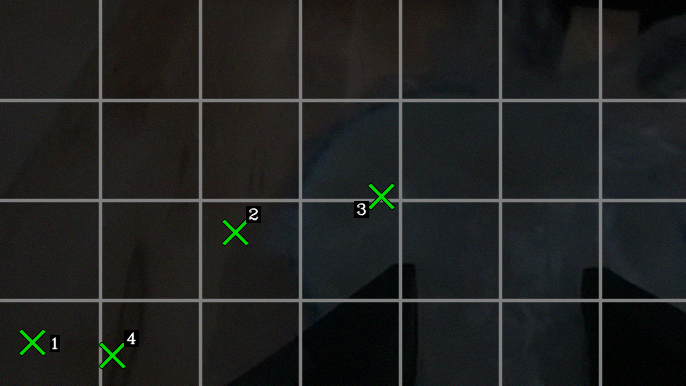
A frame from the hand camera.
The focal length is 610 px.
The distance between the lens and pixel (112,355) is 20.5 centimetres.
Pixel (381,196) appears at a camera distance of 13.2 centimetres.
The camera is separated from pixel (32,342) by 20.9 centimetres.
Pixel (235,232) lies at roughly 24.1 centimetres from the camera.
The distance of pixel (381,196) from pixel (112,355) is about 12.0 centimetres.
